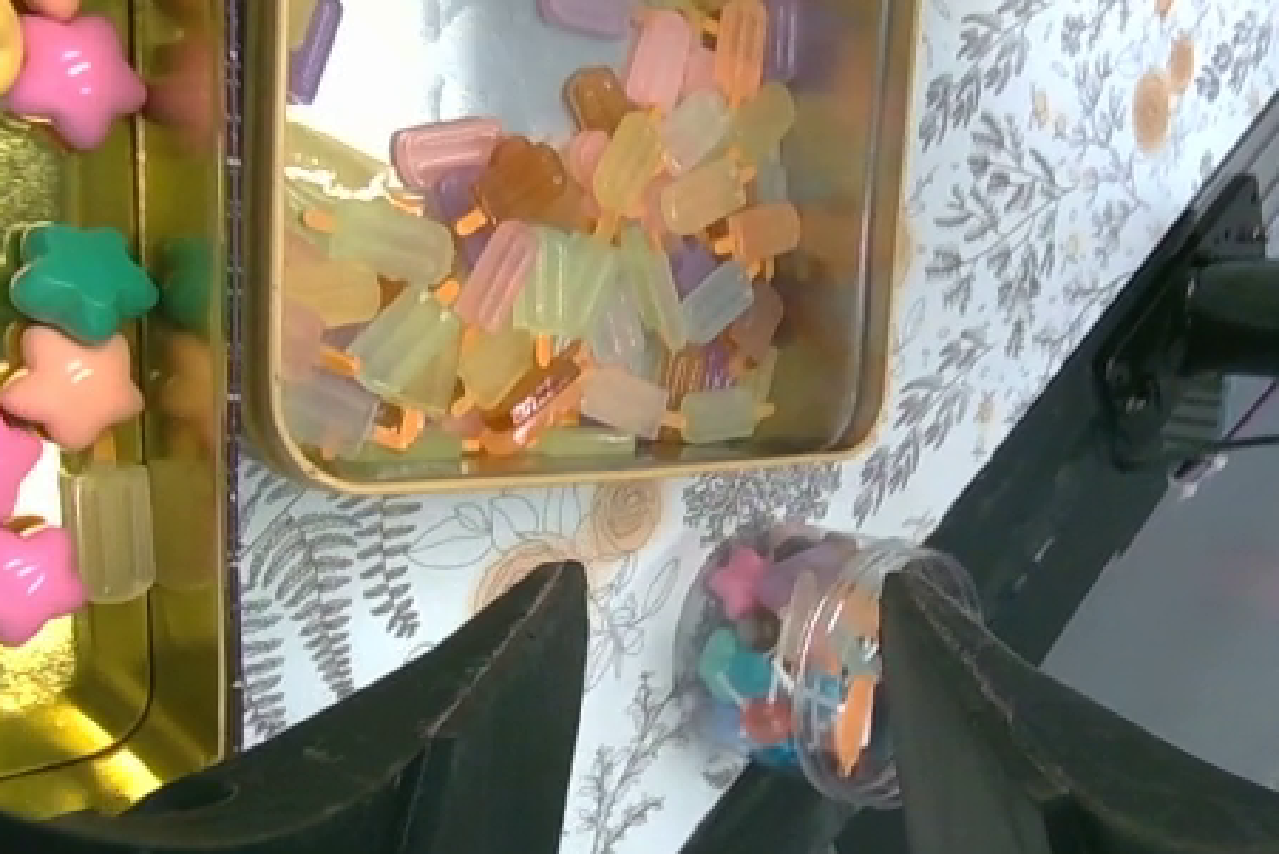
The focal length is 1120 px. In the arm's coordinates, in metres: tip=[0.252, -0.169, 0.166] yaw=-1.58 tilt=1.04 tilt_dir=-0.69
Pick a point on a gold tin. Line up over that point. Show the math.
Gold tin: pixel (72, 719)
Going straight down, the gripper lands at: (379, 502)
Error right in the picture ≈ -0.042 m
Error up in the picture ≈ -0.047 m
Picture right, in the arm's axes = (cos(yaw), sin(yaw)) = (cos(-1.58), sin(-1.58)) = (-0.009, -1.000)
Picture up, in the arm's axes = (-sin(yaw), cos(yaw)) = (1.000, -0.009)
Move = error right * picture right + error up * picture up = -0.042 * (-0.009, -1.000) + (-0.047) * (1.000, -0.009) = (-0.047, 0.042) m
New position = tip + move = (0.252, -0.169) + (-0.047, 0.042) = (0.205, -0.127) m
Distance to move = sqrt((-0.047)^2 + 0.042^2) = 0.063 m
Lined up before the move (within 0.02 m)? 0.063 >= 0.02, so no
